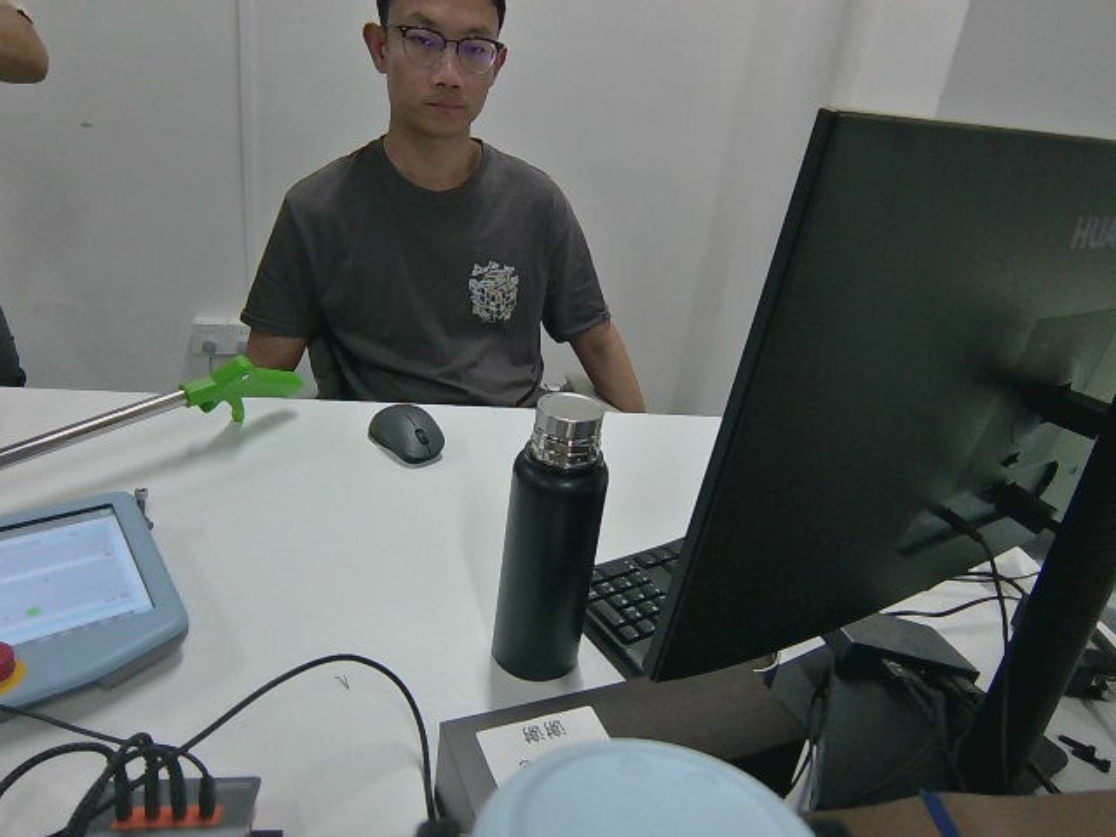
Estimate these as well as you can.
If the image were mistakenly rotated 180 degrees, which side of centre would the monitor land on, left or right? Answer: Left.
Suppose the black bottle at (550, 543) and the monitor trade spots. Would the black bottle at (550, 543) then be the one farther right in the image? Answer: Yes.
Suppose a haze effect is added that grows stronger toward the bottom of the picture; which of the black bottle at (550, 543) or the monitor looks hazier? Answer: The black bottle.
